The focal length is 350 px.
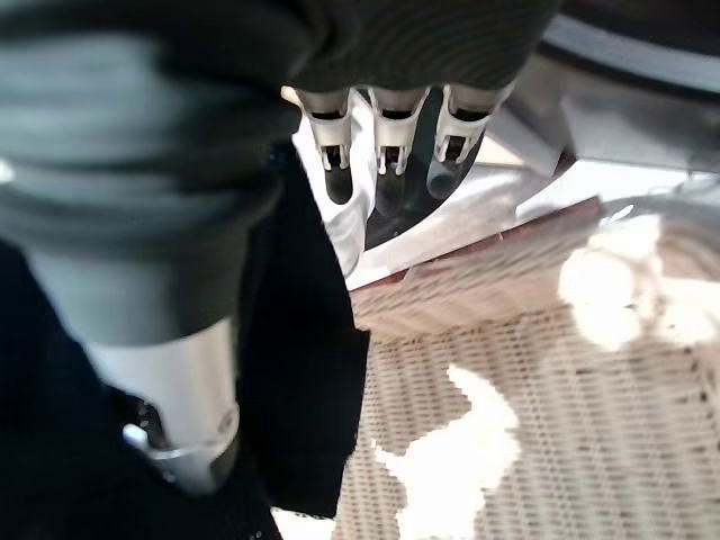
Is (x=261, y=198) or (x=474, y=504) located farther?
(x=474, y=504)

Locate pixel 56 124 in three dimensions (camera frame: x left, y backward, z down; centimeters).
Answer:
(3.6, -4.5, -2.1)

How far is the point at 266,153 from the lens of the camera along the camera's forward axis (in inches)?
2.37

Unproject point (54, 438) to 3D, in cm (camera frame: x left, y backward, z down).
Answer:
(6.3, -7.8, 3.3)

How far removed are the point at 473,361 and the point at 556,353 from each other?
0.055 m

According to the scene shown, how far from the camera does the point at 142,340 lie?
0.062 metres

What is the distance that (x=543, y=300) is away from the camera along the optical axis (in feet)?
0.799

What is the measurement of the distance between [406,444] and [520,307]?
142mm

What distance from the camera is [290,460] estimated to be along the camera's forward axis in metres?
0.121

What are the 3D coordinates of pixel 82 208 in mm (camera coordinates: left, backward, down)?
(37, -51, -11)

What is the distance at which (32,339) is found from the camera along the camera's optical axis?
8.2 cm

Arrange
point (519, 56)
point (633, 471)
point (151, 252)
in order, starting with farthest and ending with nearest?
point (633, 471) → point (519, 56) → point (151, 252)

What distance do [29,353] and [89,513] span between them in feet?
0.124

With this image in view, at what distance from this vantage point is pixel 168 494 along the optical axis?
82 millimetres

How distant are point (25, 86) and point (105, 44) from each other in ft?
0.039

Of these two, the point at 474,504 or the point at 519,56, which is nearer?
the point at 519,56

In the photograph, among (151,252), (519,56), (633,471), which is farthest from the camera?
(633,471)

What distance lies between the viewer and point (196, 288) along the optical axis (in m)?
0.061

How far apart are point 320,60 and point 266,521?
0.391ft

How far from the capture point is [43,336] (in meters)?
0.083

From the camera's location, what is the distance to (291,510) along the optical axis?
4.66 inches

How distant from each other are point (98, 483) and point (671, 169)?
38.5cm

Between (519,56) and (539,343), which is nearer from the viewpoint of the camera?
(519,56)
